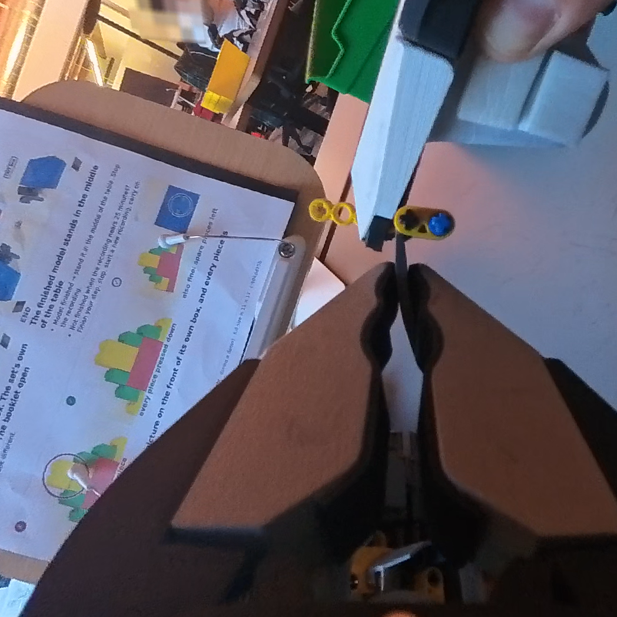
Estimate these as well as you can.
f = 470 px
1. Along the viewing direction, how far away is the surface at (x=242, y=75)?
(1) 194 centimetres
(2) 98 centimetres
(1) 194 centimetres
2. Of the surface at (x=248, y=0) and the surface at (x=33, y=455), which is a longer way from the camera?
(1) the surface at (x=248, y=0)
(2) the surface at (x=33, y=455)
(1) the surface at (x=248, y=0)
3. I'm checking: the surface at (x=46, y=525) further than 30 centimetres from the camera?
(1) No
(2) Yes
(2) Yes
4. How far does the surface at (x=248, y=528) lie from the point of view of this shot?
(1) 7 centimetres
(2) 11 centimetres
(1) 7 centimetres
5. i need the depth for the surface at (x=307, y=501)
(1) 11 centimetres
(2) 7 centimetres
(2) 7 centimetres
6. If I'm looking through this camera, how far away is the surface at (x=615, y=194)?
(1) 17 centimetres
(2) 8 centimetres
(1) 17 centimetres
